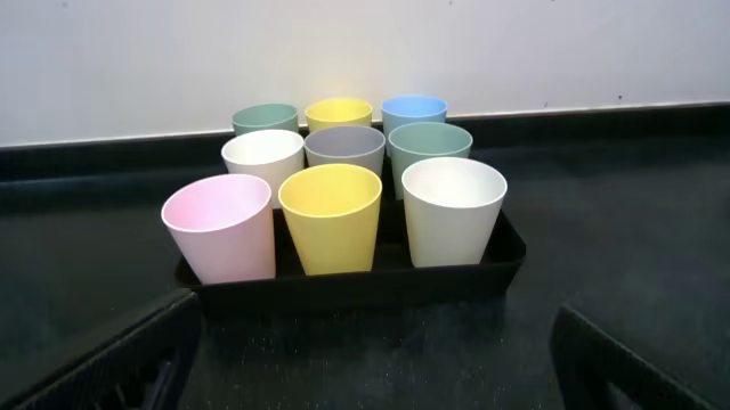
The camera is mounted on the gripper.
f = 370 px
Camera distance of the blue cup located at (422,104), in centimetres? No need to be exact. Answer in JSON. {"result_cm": 44}
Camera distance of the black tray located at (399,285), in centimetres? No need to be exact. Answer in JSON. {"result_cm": 27}
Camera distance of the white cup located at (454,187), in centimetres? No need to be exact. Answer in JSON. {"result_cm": 30}
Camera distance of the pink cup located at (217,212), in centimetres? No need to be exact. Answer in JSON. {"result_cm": 29}
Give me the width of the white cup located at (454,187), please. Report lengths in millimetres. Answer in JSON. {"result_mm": 64}
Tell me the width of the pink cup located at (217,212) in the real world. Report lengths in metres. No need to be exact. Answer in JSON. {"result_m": 0.06}
